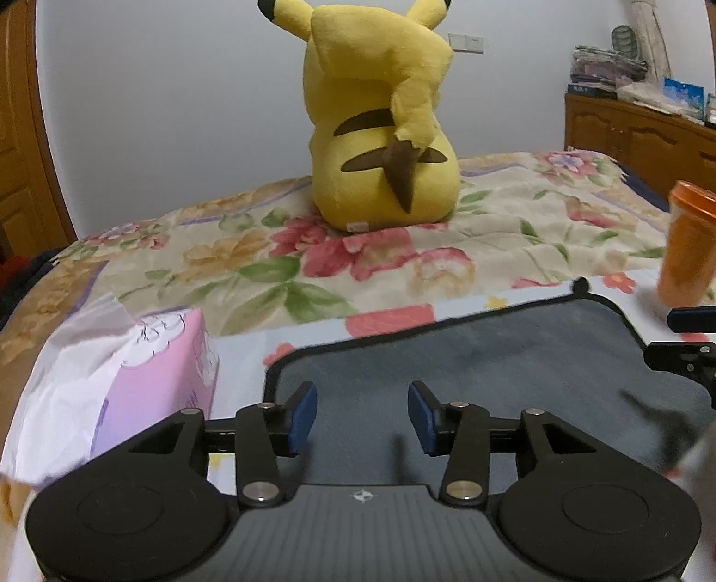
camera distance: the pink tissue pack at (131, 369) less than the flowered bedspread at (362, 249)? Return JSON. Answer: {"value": true}
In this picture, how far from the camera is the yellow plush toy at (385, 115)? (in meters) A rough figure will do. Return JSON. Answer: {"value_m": 0.43}
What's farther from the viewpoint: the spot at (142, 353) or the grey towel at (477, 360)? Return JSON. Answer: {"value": "grey towel at (477, 360)"}
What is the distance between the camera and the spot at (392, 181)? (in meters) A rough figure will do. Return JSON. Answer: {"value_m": 0.43}
